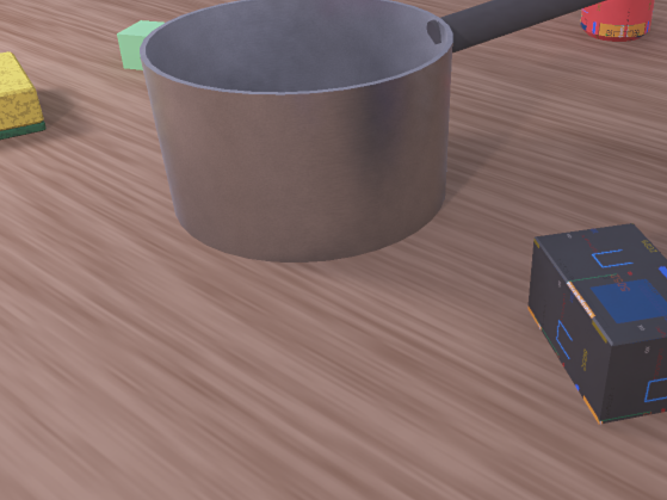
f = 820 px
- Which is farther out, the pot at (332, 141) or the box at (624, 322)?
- the pot
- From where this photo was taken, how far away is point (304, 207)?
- 42.1 cm
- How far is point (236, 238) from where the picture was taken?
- 44.2 cm
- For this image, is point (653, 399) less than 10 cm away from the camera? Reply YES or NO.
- NO
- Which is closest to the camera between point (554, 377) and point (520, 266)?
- point (554, 377)
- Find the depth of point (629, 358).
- 30.6 cm
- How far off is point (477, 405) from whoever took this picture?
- 33.9 cm
